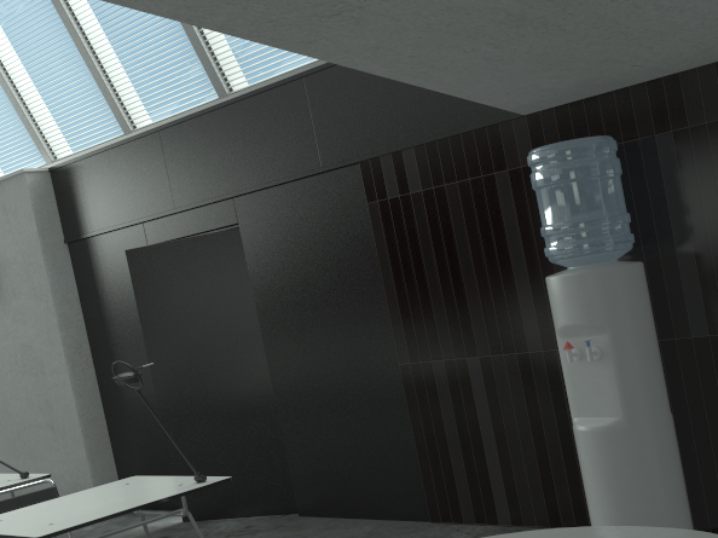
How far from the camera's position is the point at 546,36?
4.01 m

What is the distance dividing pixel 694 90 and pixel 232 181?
9.59 feet

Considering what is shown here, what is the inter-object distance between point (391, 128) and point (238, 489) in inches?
102

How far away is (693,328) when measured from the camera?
4.59m

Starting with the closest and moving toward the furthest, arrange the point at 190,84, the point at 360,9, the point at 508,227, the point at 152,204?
the point at 360,9 → the point at 508,227 → the point at 190,84 → the point at 152,204

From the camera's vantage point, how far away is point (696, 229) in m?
4.53

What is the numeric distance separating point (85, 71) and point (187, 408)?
2.29 m

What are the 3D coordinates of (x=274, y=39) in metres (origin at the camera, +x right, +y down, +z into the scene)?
(-0.30, -0.81, 3.87)

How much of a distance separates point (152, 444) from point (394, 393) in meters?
2.35

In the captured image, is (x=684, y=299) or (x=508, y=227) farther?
(x=508, y=227)

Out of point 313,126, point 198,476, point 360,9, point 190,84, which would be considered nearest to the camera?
point 360,9

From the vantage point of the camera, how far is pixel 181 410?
6.84 metres

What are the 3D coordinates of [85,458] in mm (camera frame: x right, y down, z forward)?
(-1975, 1368, 7648)

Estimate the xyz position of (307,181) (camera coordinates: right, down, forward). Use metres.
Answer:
(-0.29, -0.49, 6.08)

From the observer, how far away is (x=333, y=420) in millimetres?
6178

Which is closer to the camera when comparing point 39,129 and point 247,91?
point 247,91

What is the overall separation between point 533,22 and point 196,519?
426 centimetres

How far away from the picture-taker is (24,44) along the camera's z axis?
7295 millimetres

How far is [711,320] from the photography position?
453 cm

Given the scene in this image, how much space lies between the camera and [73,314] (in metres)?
7.73

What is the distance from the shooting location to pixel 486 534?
5309 mm

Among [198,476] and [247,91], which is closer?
[198,476]

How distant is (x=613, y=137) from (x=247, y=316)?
8.96 ft
